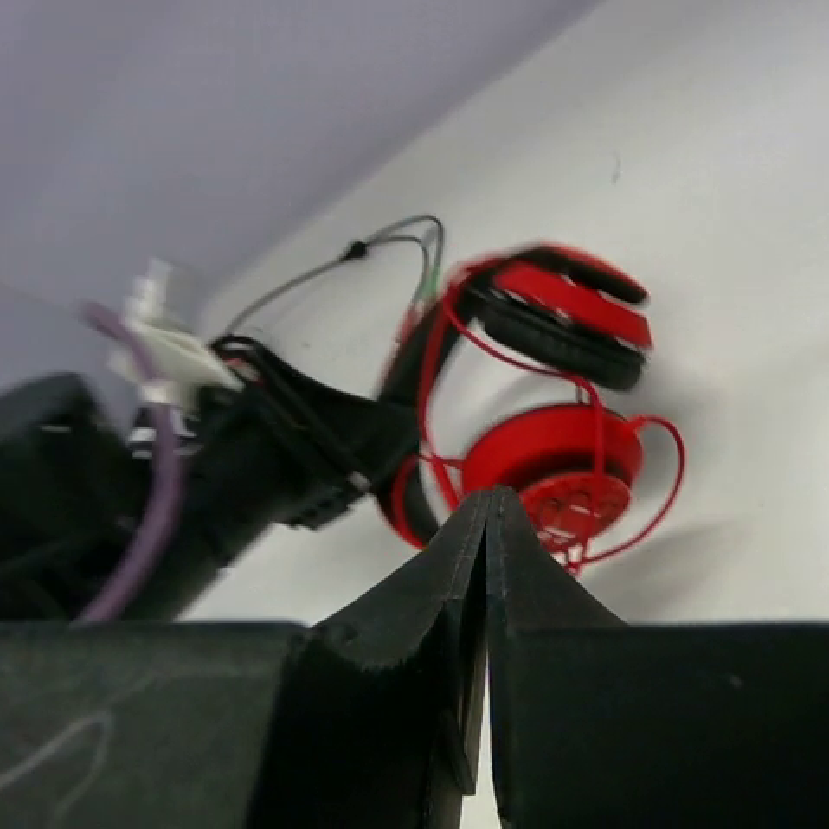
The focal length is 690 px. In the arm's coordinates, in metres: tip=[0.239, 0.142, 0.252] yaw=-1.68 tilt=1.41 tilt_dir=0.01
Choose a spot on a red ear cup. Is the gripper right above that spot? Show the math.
Red ear cup: pixel (540, 449)
Spot straight below the gripper: (813, 648)
Gap right in the image ≈ -0.056 m
Gap up in the image ≈ 0.068 m
Image right, in the arm's axes = (cos(yaw), sin(yaw)) = (cos(-1.68), sin(-1.68)) = (-0.109, -0.994)
Image up, in the arm's axes = (-sin(yaw), cos(yaw)) = (0.994, -0.109)
Move = gap right * image right + gap up * image up = -0.056 * (-0.109, -0.994) + 0.068 * (0.994, -0.109) = (0.074, 0.048) m
Target = tip + move = (0.239, 0.142) + (0.074, 0.048) = (0.313, 0.190) m
Length of the move = sqrt(0.074^2 + 0.048^2) = 0.088 m
Lined up (within 0.02 m)? 0.088 >= 0.02, so no
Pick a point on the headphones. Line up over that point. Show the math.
Headphones: pixel (549, 302)
Spot straight below the gripper: (813, 648)
Gap right in the image ≈ -0.050 m
Gap up in the image ≈ 0.142 m
Image right, in the arm's axes = (cos(yaw), sin(yaw)) = (cos(-1.68), sin(-1.68)) = (-0.109, -0.994)
Image up, in the arm's axes = (-sin(yaw), cos(yaw)) = (0.994, -0.109)
Move = gap right * image right + gap up * image up = -0.050 * (-0.109, -0.994) + 0.142 * (0.994, -0.109) = (0.147, 0.034) m
Target = tip + move = (0.239, 0.142) + (0.147, 0.034) = (0.386, 0.176) m
Length of the move = sqrt(0.147^2 + 0.034^2) = 0.151 m
Lined up to begin with (within 0.02 m)? 0.151 >= 0.02, so no
